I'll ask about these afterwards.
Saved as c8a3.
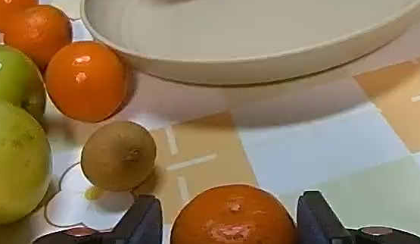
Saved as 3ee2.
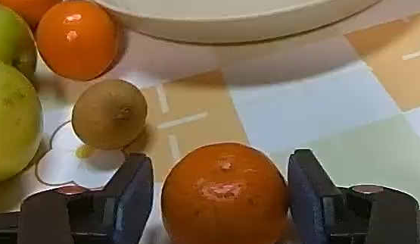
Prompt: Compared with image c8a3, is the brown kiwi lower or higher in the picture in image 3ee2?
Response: higher

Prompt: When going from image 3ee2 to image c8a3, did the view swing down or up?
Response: up

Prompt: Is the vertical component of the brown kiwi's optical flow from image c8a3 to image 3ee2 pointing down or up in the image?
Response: up

